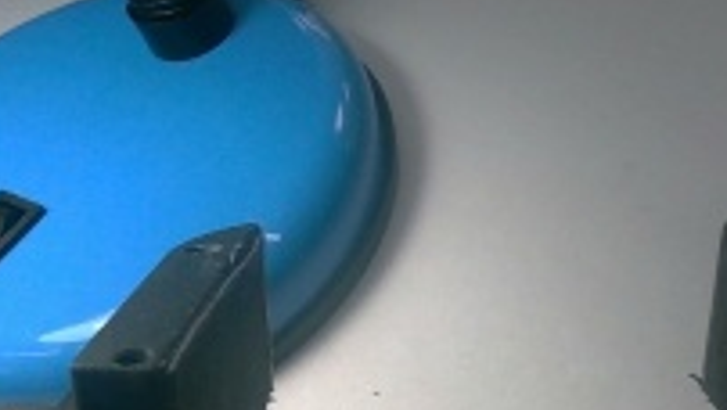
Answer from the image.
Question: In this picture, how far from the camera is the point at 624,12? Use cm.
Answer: approx. 22.7 centimeters

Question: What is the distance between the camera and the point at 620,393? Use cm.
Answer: approx. 15.1 centimeters

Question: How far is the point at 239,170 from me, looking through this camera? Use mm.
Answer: approx. 182 millimeters

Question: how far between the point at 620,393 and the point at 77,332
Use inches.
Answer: approx. 4.4 inches

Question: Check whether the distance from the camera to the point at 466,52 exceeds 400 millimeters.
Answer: no

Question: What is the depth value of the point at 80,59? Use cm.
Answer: approx. 22.1 centimeters

